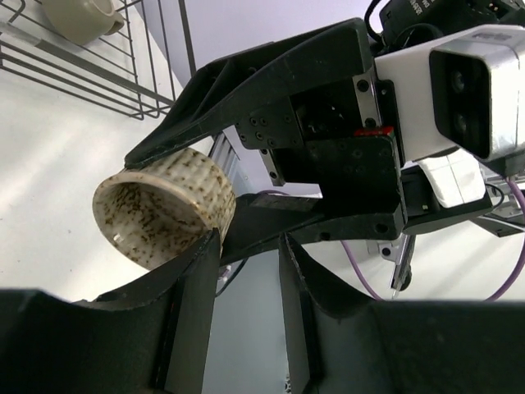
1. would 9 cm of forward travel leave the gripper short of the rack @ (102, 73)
Yes.
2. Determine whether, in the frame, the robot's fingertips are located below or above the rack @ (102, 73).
Below.
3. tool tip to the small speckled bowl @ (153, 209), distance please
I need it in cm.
7.2 cm.
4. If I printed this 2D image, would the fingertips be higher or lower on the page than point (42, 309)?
Higher.
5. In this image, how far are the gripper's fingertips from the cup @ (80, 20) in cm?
36.9 cm.
